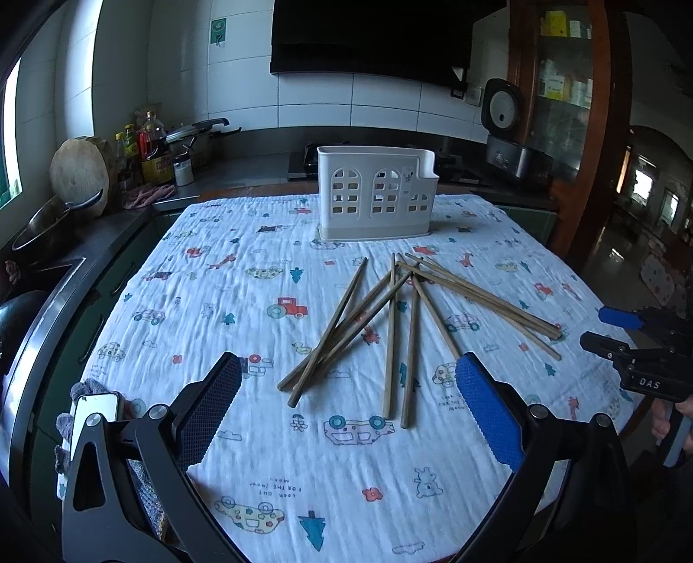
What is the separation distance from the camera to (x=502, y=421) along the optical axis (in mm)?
66

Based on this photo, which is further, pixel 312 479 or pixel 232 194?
pixel 232 194

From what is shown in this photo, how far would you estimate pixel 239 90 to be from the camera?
0.88 meters

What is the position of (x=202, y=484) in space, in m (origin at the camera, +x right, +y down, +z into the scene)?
(-0.113, 0.157, 0.135)

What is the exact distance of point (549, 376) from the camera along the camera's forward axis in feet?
0.72

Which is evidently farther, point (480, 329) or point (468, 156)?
point (468, 156)

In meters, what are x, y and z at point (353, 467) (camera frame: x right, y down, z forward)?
(0.003, 0.140, 0.164)

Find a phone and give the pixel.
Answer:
(105, 406)

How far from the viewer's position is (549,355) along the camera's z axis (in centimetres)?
24.4

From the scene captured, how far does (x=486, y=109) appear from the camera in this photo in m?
0.93

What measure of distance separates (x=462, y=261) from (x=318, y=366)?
0.916ft

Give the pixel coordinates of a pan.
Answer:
(47, 221)

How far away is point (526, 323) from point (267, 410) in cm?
30.3

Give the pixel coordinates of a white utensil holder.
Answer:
(375,198)

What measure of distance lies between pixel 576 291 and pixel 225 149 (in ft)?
4.33

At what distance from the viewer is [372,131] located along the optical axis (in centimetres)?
109.7

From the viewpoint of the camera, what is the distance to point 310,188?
65.2 cm

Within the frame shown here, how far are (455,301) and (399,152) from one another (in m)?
0.27

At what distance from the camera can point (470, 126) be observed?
44.99 inches

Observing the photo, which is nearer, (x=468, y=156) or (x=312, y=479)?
(x=312, y=479)
